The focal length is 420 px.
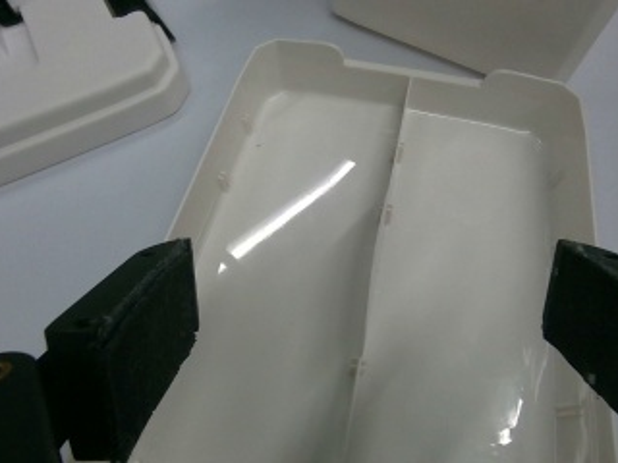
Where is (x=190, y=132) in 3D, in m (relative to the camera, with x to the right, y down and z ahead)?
(-0.064, -0.055, 0.232)

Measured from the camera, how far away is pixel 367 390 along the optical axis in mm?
165

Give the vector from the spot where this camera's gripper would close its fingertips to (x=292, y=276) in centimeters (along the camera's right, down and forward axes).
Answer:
(-2.4, 1.4, 7.7)

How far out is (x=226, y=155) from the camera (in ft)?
0.677

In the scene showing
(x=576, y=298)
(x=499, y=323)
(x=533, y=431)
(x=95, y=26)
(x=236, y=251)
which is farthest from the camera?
(x=95, y=26)

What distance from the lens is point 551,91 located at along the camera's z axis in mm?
198

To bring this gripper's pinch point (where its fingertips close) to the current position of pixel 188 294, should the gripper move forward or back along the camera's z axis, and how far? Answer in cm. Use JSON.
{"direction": "back", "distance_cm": 1.9}

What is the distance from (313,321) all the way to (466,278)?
0.071 meters

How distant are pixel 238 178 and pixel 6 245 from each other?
112 millimetres

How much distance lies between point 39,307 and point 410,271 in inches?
6.46

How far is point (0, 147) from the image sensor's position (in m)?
0.209

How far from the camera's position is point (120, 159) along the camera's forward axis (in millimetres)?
225

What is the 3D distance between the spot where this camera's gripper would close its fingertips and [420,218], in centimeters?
9.6

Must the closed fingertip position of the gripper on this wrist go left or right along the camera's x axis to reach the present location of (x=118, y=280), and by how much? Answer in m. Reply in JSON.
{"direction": "left", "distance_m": 0.051}

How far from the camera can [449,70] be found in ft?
0.807

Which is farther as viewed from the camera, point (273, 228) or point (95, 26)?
point (95, 26)

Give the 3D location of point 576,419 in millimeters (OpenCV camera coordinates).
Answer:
(100, 70, 150)

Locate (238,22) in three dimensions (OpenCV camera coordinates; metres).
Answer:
(-0.046, -0.138, 0.276)

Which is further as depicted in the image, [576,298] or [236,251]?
[236,251]

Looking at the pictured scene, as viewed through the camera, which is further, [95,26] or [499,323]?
[95,26]

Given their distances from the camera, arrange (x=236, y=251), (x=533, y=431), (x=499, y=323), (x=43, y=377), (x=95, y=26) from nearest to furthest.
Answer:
(x=43, y=377)
(x=533, y=431)
(x=499, y=323)
(x=236, y=251)
(x=95, y=26)

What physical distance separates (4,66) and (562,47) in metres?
0.292

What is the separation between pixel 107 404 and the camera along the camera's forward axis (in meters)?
0.065

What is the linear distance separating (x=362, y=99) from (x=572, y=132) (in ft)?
0.358

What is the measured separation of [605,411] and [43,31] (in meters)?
0.320

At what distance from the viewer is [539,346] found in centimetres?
16.9

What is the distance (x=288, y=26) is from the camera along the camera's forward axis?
0.892 ft
